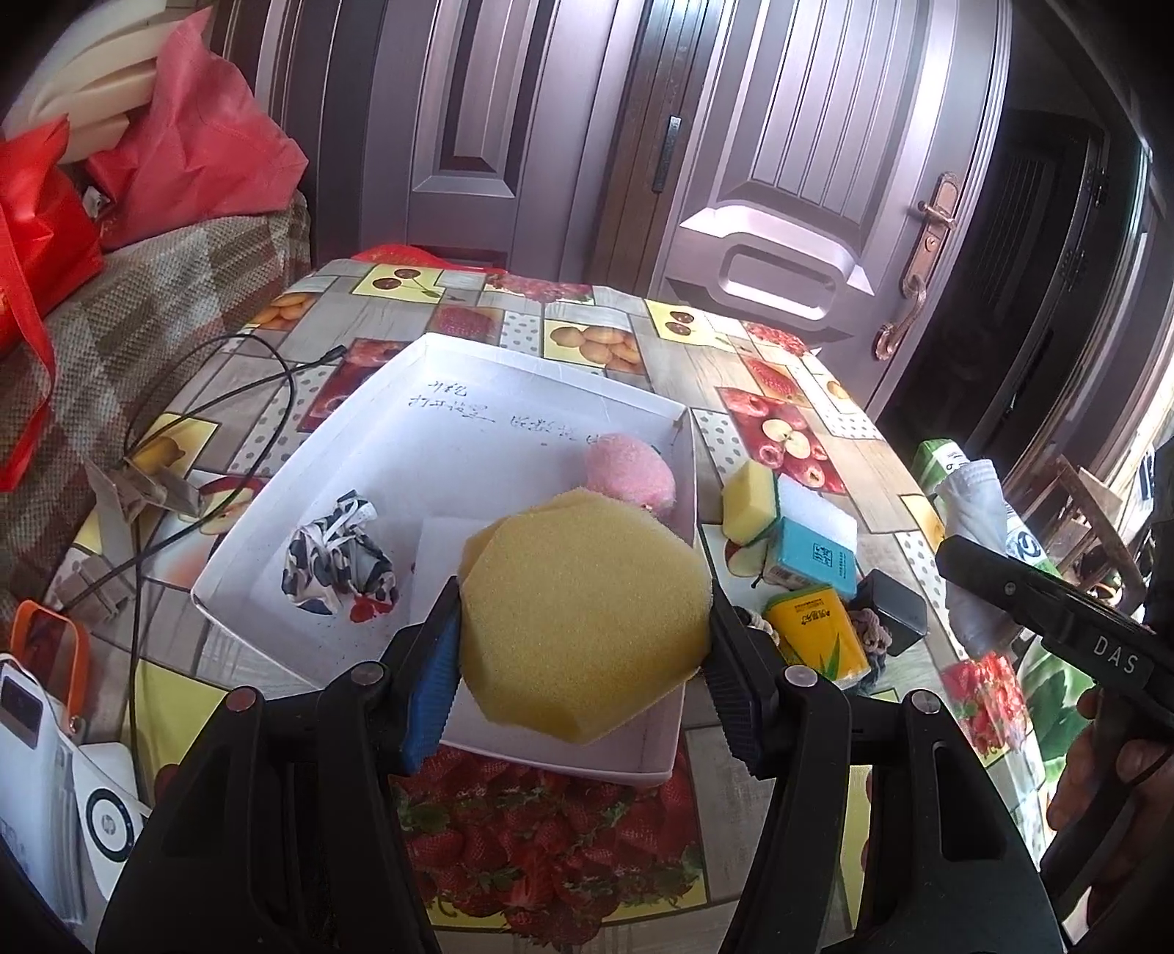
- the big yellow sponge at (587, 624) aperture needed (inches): 2.3
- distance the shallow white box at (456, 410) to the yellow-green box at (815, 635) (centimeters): 32.5
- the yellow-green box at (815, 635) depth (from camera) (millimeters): 246
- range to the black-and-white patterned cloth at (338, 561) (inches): 8.5
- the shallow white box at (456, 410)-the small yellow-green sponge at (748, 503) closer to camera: small yellow-green sponge
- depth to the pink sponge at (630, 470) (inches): 11.9
